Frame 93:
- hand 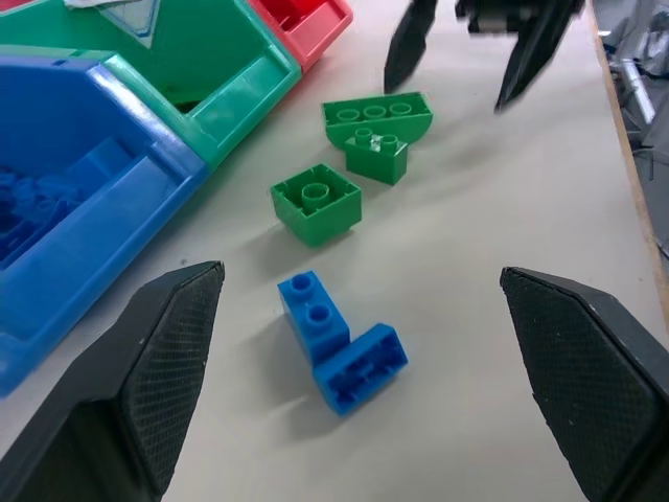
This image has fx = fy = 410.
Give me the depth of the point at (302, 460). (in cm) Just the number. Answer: 12.4
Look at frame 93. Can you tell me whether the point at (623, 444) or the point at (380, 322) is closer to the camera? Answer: point at (623, 444)
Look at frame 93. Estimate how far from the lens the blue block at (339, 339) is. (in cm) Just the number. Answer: 14.2
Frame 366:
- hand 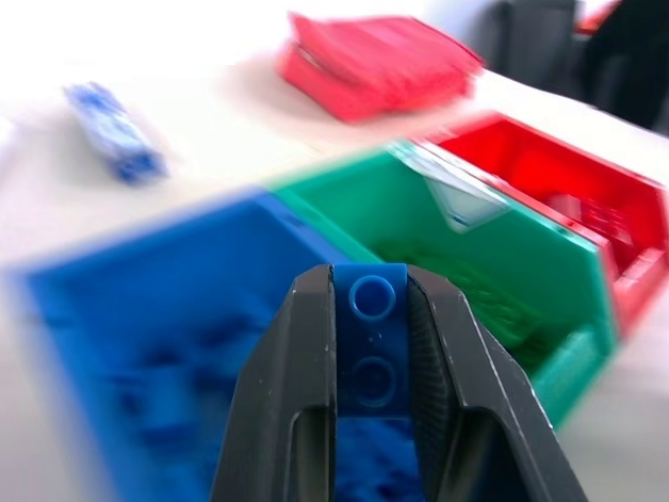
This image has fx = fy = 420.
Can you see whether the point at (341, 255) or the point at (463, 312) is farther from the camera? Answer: point at (341, 255)
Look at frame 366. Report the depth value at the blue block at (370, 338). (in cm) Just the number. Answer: 8.3
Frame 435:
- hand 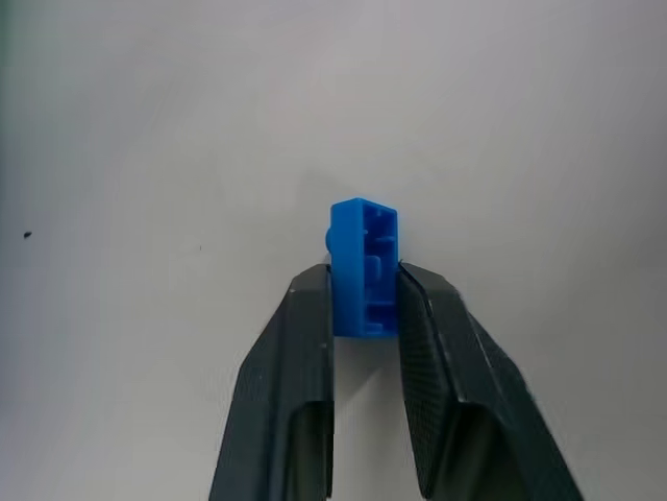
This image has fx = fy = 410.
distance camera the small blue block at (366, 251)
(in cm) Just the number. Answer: 10.1
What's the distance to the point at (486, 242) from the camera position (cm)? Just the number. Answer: 9.8
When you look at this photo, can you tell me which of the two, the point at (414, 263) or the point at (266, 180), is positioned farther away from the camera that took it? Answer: point at (266, 180)
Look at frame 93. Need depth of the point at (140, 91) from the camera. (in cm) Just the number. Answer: 18.6
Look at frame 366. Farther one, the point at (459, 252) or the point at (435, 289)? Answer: point at (459, 252)
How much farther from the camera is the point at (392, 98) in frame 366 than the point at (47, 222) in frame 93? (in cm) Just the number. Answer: 28.4
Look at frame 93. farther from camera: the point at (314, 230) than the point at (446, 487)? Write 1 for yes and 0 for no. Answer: 1
